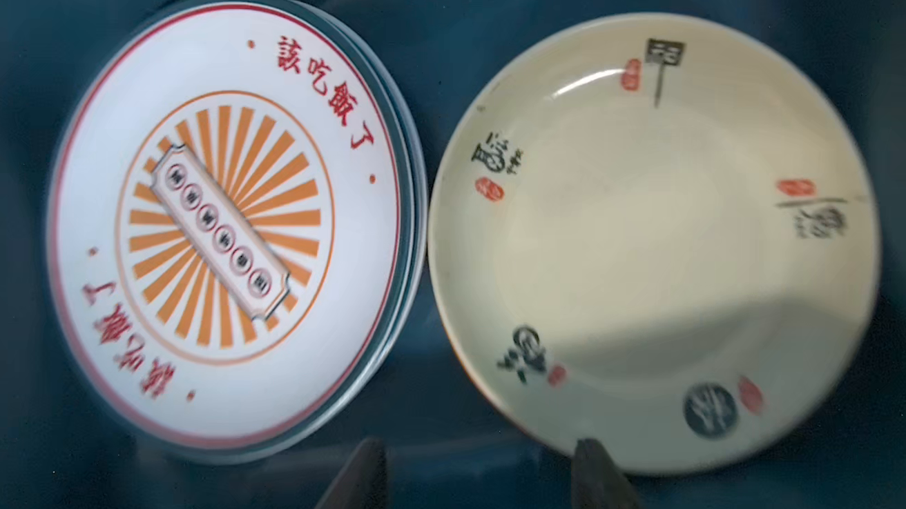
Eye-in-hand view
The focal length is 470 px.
What's the actual width across the lone plate in centimeters? Roughly is fine. Tell me briefly.
The width across the lone plate works out to 15 centimeters.
Distance of the lone plate from the lens in centimeters? Roughly is fine. Tell me briefly.
From where the picture was taken, the lone plate is about 18 centimeters away.
